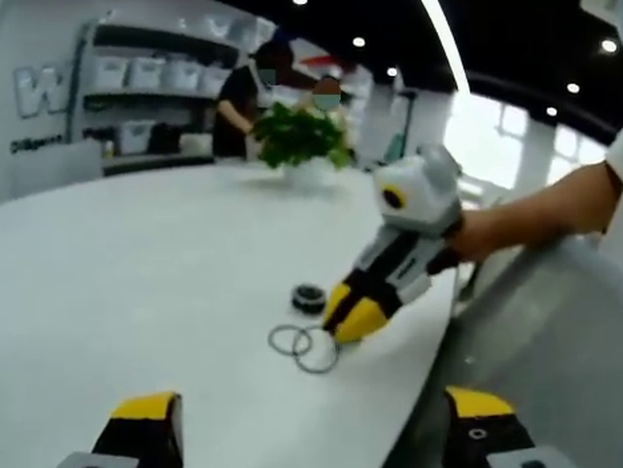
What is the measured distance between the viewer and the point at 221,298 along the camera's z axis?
32.5 cm

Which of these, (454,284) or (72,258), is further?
(454,284)

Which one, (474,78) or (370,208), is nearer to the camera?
(370,208)

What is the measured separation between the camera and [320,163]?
949mm

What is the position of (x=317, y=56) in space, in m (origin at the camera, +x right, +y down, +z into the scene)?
(0.104, -2.730, 3.734)

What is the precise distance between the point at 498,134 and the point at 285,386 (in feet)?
17.57

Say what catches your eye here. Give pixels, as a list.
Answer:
- rings [306,340]

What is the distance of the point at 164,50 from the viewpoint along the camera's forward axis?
202.3 cm

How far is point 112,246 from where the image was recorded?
39.9cm

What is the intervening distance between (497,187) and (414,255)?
5.02 meters

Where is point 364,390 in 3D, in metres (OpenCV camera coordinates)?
(0.048, 0.139, 0.223)

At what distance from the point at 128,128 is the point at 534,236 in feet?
8.47

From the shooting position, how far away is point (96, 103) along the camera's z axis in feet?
5.88

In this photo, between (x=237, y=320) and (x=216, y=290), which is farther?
(x=216, y=290)

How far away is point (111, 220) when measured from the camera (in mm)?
503

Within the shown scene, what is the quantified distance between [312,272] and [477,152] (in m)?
5.03

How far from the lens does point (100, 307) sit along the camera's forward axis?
0.839ft

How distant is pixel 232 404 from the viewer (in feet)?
0.62
